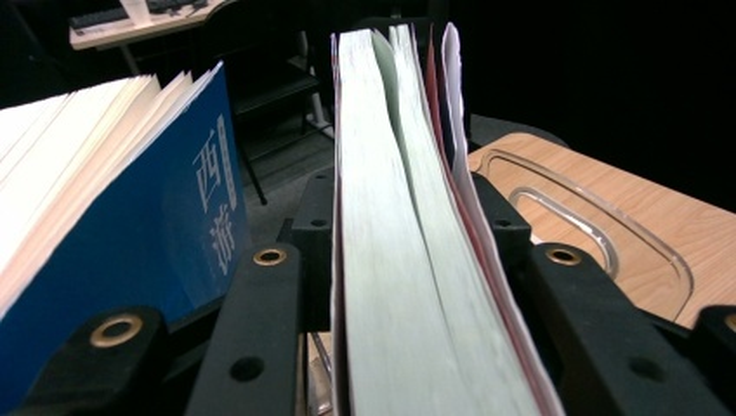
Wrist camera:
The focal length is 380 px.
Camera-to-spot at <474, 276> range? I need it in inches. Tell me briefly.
The camera is 2.7 inches from the spot at <474, 276>.

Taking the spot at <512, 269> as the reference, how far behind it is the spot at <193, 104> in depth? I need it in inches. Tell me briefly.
My estimate is 1.9 inches.

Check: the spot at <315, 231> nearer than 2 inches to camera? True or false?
False

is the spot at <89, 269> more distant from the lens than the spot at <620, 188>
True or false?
False

